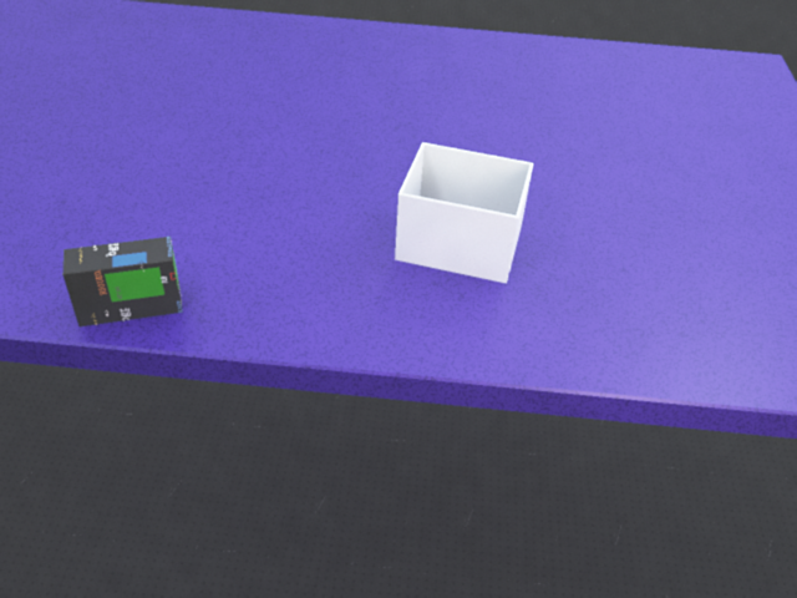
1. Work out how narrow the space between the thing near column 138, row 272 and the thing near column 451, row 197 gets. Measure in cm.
17.9 cm.
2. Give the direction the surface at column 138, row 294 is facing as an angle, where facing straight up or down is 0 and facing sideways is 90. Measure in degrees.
90°.
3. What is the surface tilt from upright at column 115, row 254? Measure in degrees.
90°.
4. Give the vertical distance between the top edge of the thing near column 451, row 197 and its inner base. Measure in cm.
6.7 cm.
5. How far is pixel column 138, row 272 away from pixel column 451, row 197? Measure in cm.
28.3 cm.
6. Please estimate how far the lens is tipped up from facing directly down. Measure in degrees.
47°.
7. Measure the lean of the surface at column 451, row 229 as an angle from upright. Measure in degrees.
0°.
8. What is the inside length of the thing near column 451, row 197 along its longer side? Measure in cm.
9.3 cm.
